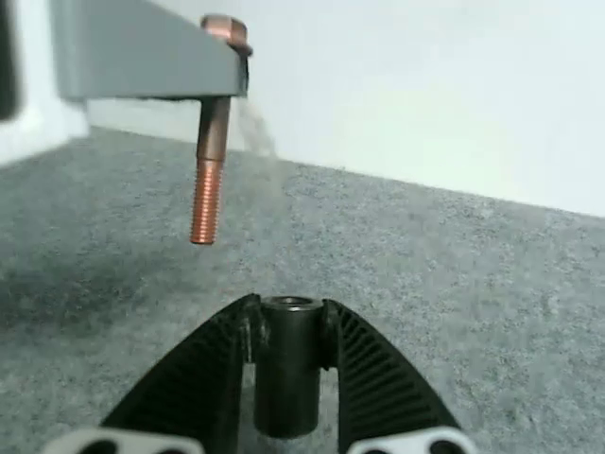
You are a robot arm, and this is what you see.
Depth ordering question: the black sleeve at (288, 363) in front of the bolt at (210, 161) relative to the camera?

Yes.

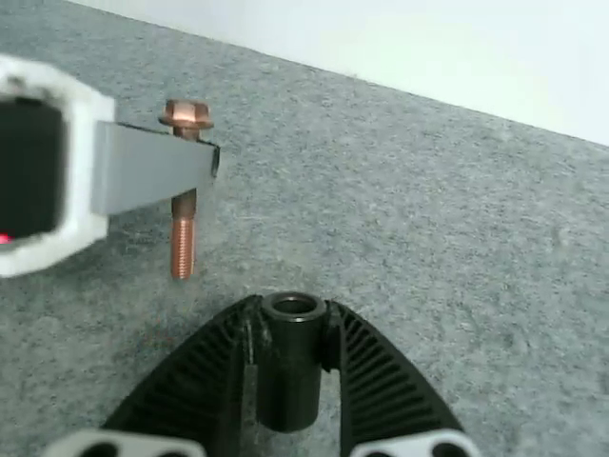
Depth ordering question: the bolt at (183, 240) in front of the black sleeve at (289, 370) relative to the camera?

No.

